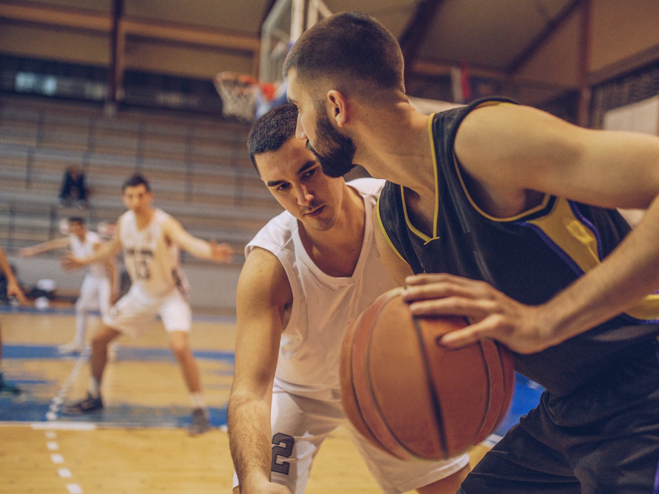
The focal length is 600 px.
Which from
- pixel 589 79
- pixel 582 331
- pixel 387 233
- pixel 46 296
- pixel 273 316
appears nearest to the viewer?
pixel 582 331

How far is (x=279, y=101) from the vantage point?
843 cm

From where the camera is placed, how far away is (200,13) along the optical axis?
51.8 ft

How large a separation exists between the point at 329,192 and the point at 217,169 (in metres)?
14.6

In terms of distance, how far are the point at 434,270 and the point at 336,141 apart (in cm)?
45

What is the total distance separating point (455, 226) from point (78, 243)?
29.4 ft

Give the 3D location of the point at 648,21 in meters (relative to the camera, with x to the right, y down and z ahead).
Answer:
(7.16, -5.06, 13.31)

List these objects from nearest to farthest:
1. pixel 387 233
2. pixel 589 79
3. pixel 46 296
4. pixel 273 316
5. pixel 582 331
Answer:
pixel 582 331 < pixel 387 233 < pixel 273 316 < pixel 46 296 < pixel 589 79

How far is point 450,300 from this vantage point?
45.9 inches

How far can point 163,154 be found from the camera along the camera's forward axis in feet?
54.2

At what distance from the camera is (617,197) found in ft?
3.82

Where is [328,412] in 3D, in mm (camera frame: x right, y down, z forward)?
(-4, 697, 2532)

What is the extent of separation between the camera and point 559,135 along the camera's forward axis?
3.96 ft

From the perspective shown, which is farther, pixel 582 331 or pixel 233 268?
pixel 233 268

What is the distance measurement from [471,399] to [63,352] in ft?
25.6

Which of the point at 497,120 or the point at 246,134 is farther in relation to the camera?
the point at 246,134

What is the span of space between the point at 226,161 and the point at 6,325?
8.04 m

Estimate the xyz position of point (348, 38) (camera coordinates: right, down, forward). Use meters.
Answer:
(0.05, -0.55, 1.58)

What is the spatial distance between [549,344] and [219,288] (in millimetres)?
13557

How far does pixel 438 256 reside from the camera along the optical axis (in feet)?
5.29

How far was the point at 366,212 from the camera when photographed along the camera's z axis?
8.14 feet

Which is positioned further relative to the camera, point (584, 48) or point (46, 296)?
point (584, 48)

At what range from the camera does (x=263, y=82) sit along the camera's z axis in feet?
36.6
